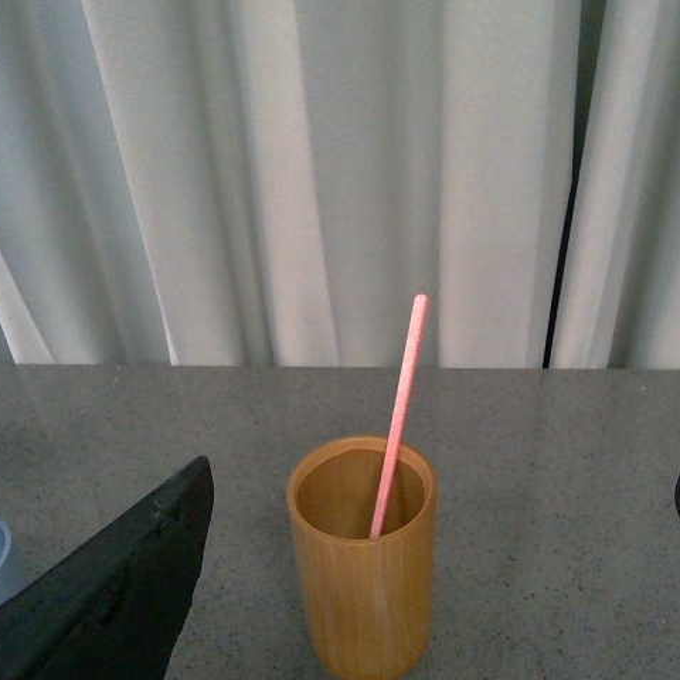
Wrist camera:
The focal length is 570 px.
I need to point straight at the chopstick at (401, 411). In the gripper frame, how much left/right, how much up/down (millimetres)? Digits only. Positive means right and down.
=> -1, 124
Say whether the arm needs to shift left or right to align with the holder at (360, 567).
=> left
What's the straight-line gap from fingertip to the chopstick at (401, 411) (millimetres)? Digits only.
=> 223
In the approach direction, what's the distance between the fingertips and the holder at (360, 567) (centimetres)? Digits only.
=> 11.2
